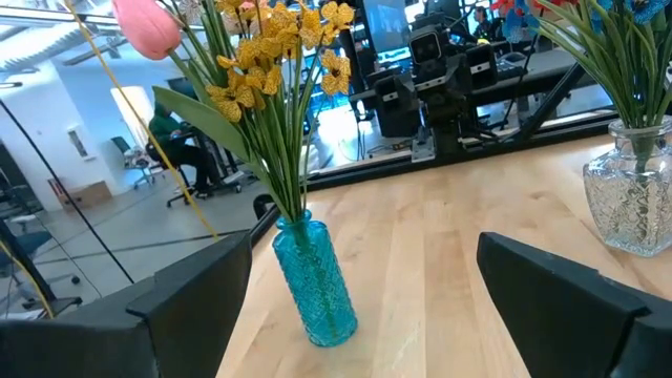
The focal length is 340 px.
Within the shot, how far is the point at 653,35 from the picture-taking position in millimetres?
271

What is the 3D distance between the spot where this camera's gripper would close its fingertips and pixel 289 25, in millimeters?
203

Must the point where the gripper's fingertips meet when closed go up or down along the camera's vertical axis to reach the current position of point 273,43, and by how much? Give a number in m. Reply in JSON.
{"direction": "up", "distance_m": 0.125}

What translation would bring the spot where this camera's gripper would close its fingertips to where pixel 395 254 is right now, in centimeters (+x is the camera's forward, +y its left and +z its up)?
(34.8, -6.6, -6.4)

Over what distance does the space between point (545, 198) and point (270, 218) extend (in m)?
0.478

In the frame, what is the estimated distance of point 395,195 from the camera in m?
0.640

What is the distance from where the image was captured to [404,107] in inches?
21.41

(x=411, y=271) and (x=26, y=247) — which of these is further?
(x=26, y=247)

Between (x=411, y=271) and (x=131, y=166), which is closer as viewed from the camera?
(x=411, y=271)

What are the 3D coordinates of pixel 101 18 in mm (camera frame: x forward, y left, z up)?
(4231, 2989, 2194)

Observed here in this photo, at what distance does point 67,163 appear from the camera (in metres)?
4.652

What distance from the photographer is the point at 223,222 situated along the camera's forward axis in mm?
3227

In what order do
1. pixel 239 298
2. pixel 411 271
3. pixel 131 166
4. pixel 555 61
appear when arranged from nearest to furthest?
pixel 239 298 < pixel 411 271 < pixel 555 61 < pixel 131 166

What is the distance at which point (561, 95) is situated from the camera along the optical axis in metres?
0.636

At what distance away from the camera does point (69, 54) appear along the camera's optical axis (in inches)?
177.96

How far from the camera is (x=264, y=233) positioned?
0.648 metres

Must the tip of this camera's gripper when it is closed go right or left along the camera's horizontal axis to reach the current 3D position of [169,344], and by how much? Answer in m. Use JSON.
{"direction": "left", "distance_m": 0.042}

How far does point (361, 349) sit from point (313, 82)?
0.248 meters

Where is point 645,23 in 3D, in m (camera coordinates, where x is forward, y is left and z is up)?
(0.267, -0.243, 0.134)

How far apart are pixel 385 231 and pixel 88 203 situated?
5676 mm

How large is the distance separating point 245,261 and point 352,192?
0.632 metres

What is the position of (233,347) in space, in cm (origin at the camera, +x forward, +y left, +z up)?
(37.6, 11.7, -17.2)

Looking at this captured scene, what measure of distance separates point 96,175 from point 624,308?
19.574 ft

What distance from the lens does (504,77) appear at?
1.204 m

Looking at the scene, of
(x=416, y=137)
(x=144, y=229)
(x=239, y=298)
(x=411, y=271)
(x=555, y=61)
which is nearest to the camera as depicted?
(x=239, y=298)

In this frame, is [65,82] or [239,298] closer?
[239,298]

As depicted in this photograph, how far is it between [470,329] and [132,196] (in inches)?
232.12
